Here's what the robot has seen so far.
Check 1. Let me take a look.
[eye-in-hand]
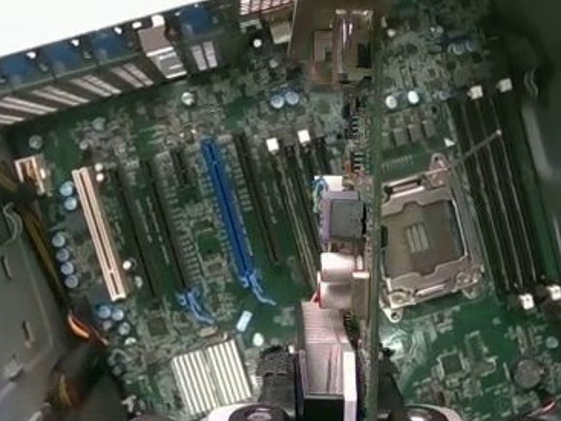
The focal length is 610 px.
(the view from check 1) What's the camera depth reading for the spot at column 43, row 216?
Relative to the camera, the spot at column 43, row 216 sits at a depth of 38.9 cm.
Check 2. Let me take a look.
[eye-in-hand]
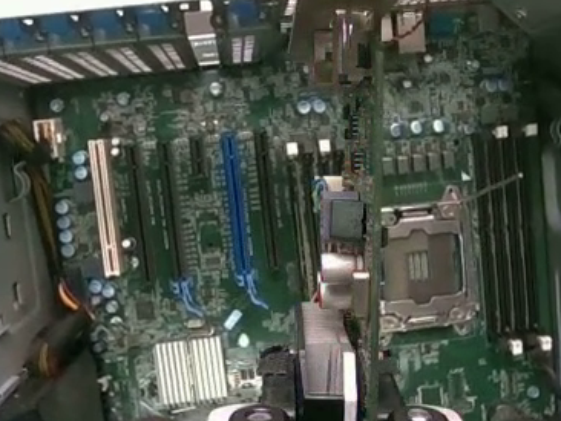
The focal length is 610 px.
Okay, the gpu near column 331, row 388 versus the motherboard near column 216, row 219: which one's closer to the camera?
Looking at the gpu near column 331, row 388 and the motherboard near column 216, row 219, what sits nearer the lens is the gpu.
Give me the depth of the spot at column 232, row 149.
In this image, the depth of the spot at column 232, row 149 is roughly 38.1 cm.
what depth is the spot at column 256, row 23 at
Looking through the camera, the spot at column 256, row 23 is about 27.8 cm away.
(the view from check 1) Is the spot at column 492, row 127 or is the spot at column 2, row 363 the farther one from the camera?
Given the spot at column 492, row 127 and the spot at column 2, row 363, the farther one from the lens is the spot at column 492, row 127.
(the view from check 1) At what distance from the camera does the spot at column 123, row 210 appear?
The range from the camera to the spot at column 123, row 210 is 38.7 cm.
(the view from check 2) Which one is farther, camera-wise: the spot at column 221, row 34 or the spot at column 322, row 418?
For the spot at column 221, row 34 versus the spot at column 322, row 418, the deeper object is the spot at column 221, row 34.
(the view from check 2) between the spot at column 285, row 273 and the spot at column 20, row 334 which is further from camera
Of the spot at column 285, row 273 and the spot at column 20, row 334, the more remote from the camera is the spot at column 285, row 273.
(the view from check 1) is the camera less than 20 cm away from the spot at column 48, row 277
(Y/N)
N
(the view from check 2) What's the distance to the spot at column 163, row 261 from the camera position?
Measured from the camera, the spot at column 163, row 261 is 39.0 cm away.
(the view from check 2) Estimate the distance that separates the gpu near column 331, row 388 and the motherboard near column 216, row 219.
The gpu near column 331, row 388 and the motherboard near column 216, row 219 are 27.5 cm apart.
